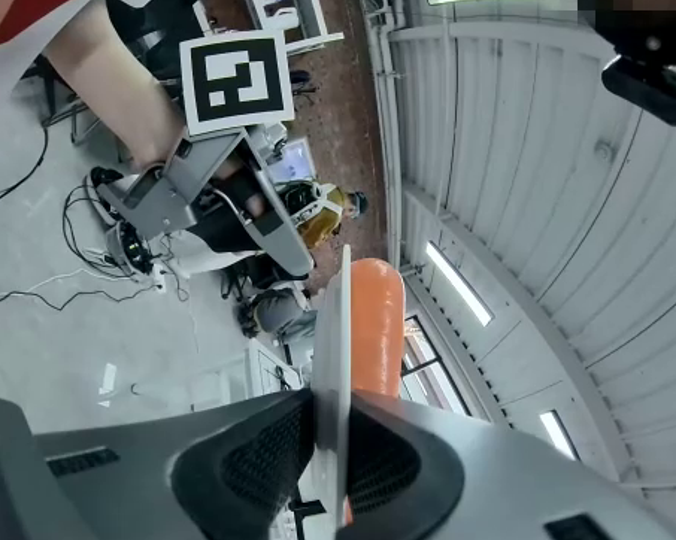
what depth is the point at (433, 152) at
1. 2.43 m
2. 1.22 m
1.
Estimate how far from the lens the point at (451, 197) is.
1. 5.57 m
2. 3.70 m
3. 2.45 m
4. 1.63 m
3.
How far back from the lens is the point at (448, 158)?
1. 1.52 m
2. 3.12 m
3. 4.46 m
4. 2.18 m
4.
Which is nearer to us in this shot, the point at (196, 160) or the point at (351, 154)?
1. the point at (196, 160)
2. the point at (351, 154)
1.
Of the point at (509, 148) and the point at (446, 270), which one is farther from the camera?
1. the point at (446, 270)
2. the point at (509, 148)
1.
